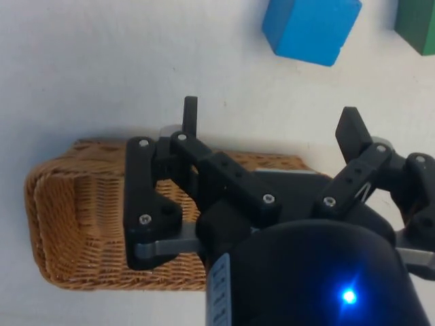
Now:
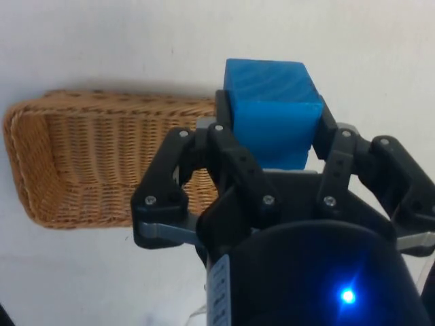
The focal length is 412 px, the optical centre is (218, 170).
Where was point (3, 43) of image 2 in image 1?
[31, 87]
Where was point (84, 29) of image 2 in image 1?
[128, 77]
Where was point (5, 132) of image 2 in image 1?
[27, 193]
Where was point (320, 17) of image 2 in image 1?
[399, 77]
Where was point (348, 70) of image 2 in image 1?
[419, 133]
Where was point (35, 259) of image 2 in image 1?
[42, 306]
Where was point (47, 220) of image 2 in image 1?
[63, 280]
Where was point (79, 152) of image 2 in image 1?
[106, 206]
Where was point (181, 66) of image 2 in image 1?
[232, 120]
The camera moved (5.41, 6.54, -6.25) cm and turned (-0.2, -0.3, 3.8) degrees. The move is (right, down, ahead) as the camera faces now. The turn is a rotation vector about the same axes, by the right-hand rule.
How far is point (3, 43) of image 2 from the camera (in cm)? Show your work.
Same point in image 1: (31, 87)
Lens distortion: small
Corrected for the turn = (31, 87) rotated by (0.2, 0.3, -3.8) degrees = (28, 98)
Shift in y = 98 − 43 = 55 px
Pixels from centre = 98 − 170 = -72 px
Depth = (focal length × move down − pixels from centre × move ahead) / shift = (412 × 6.54 − (-72) × (-6.25)) / 55 = (2694.48 − 450) / 55 = 2244.48 / 55 = 40.8 cm
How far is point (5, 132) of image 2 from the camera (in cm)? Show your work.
Same point in image 1: (27, 193)
Lens distortion: small
Corrected for the turn = (27, 193) rotated by (0.2, 0.3, -3.8) degrees = (32, 204)
Shift in y = 204 − 132 = 72 px
Pixels from centre = 204 − 170 = 34 px
Depth = (focal length × move down − pixels from centre × move ahead) / shift = (412 × 6.54 − 34 × (-6.25)) / 72 = (2694.48 − (-212.5)) / 72 = 2906.98 / 72 = 40.4 cm
